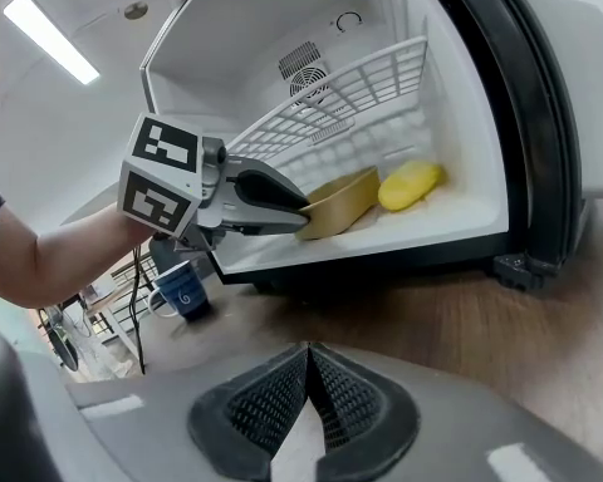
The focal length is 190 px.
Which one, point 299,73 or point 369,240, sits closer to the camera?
point 369,240

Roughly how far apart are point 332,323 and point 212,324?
0.631 feet

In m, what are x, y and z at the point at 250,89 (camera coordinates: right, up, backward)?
(-0.121, 0.352, -0.369)

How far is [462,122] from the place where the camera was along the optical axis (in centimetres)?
12.1

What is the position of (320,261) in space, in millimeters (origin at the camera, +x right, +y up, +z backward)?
(22, -23, -212)

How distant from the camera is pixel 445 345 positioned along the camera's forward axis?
3.97 inches

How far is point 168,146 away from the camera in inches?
5.13

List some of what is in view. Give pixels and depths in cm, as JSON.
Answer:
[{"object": "blue mug", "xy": [180, 289], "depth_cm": 30.2}, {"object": "container", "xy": [347, 198], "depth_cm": 22.5}]

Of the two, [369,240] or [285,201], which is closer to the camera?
[369,240]

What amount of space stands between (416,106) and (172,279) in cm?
51.6

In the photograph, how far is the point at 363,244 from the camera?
0.623ft

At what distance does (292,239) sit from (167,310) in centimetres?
37.7

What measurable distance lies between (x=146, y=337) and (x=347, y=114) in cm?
57.1

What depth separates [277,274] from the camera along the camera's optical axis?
0.254 metres

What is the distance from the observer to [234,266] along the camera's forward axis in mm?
312

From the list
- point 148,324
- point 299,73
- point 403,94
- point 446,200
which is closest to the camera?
point 446,200

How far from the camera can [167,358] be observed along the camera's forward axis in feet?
0.699

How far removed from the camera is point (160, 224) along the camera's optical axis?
151 millimetres
